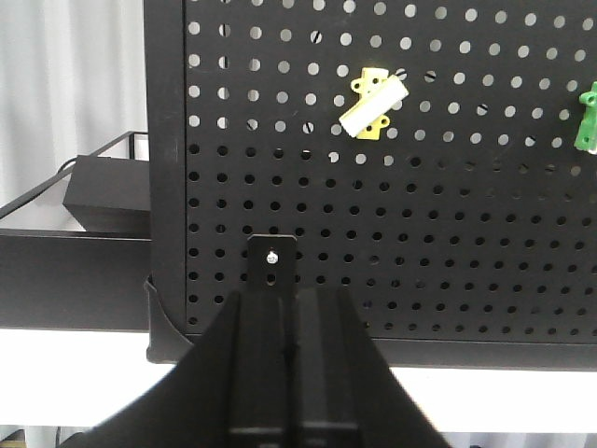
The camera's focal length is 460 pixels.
Query: What depth does the camera see the black box at x=106, y=191 at? In centimeters, please.
Result: 31.7
Query: What depth does the camera see the yellow knob at x=373, y=103 at? In centimeters, please.
Result: 23.7
Query: What depth does the camera see point x=223, y=358 at? In centimeters, please.
Result: 8.1
Query: What depth does the camera see point x=332, y=158 at? In centimeters, please.
Result: 26.7
Query: What depth does the camera see point x=177, y=395 at? In centimeters, please.
Result: 7.1
Query: What depth does the camera see point x=571, y=63 at? In centimeters, please.
Result: 25.0
Query: Find the depth of point x=35, y=257. In centimeters, please.
Result: 30.8
Query: 40 centimeters: is point x=496, y=394 farther than that from the camera? Yes or no?
Result: no
